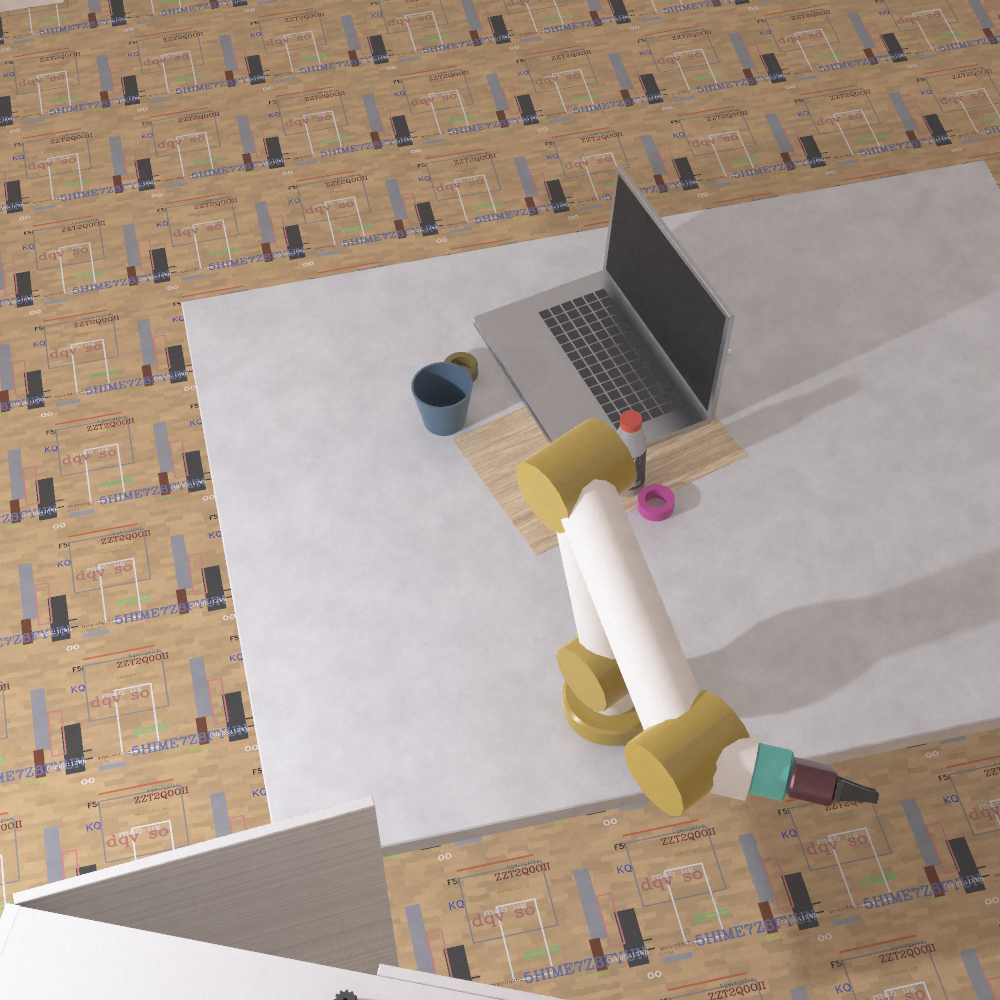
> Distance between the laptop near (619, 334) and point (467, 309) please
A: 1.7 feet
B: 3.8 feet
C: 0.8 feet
C
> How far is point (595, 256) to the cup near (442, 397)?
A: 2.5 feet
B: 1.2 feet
B
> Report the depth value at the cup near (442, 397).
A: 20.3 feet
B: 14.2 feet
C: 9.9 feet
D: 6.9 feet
C
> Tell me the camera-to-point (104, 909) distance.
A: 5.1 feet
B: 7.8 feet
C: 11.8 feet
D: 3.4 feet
B
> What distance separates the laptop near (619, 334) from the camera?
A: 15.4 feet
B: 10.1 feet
B
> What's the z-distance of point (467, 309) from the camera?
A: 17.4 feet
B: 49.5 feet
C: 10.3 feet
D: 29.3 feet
C
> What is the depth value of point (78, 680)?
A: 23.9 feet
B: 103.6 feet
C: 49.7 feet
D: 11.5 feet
D
